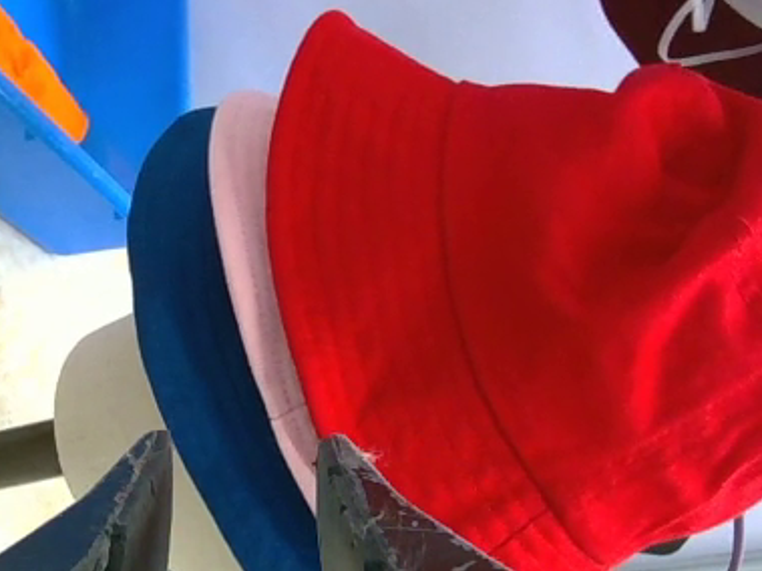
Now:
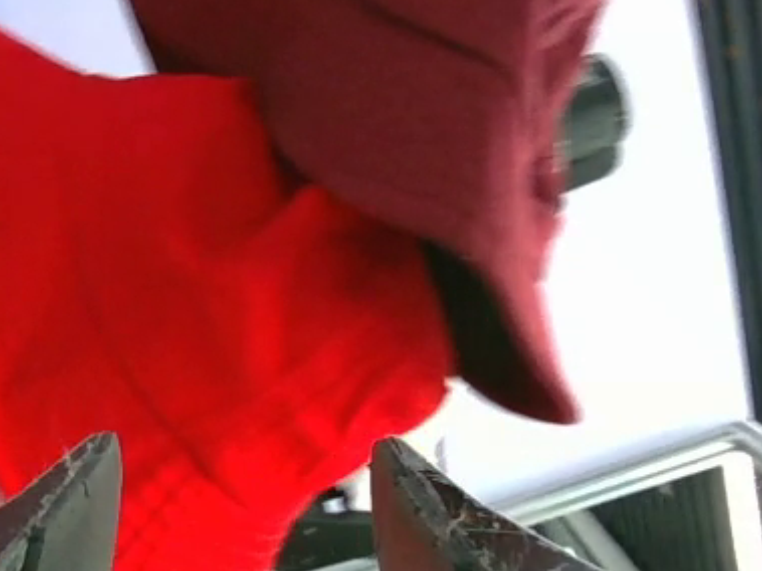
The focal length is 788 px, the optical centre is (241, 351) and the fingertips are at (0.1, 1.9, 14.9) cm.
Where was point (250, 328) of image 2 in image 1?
[631, 373]
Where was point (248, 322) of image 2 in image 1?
[630, 366]
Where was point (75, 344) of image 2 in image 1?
[440, 370]
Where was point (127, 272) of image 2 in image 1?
[501, 300]
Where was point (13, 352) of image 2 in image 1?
[376, 372]
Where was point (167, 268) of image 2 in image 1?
[545, 300]
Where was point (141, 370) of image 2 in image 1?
[503, 403]
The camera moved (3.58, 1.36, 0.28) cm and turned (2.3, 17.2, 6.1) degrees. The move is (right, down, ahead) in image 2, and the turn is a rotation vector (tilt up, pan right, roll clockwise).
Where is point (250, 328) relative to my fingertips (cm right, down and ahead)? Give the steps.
In image 1: (631, 373)
Lens distortion: small
Corrected for the turn = (631, 373) rotated by (-2.3, -17.2, -6.1) degrees = (370, 375)
Shift in x = 370 - 250 = 120 px
Pixels from centre = 370 - 241 = 129 px
Depth = (focal length · move right - pixels from centre · move ahead) / shift = (788 · 3.58 - 129 · 0.28) / 120 = (2821.04 - 36.12) / 120 = 2784.92 / 120 = 23.2 cm
Right of the camera = (x - centre x) · depth / focal length = (250 - 241) · 23.2 / 788 = 0.3 cm
Down from the camera = (y - centre y) · depth / focal length = (328 - 351) · 23.2 / 788 = -0.7 cm
Offset = (right, down, depth) - fingertips = (0.3, -0.7, 23.2) - (0.1, 1.9, 14.9) = (0.2, -2.6, 8.3) cm
Between the fingers? no
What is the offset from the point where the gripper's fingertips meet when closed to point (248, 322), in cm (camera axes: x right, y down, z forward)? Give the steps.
In image 1: (630, 366)
Lens distortion: small
Corrected for the turn = (630, 366) rotated by (-2.3, -17.2, -6.1) degrees = (368, 369)
Shift in x = 368 - 248 = 120 px
Pixels from centre = 368 - 241 = 127 px
Depth = (focal length · move right - pixels from centre · move ahead) / shift = (788 · 3.58 - 127 · 0.28) / 120 = (2821.04 - 35.56) / 120 = 2785.48 / 120 = 23.2 cm
Right of the camera = (x - centre x) · depth / focal length = (248 - 241) · 23.2 / 788 = 0.2 cm
Down from the camera = (y - centre y) · depth / focal length = (322 - 351) · 23.2 / 788 = -0.9 cm
Offset = (right, down, depth) - fingertips = (0.2, -0.9, 23.2) - (0.1, 1.9, 14.9) = (0.1, -2.8, 8.3) cm
Between the fingers? no
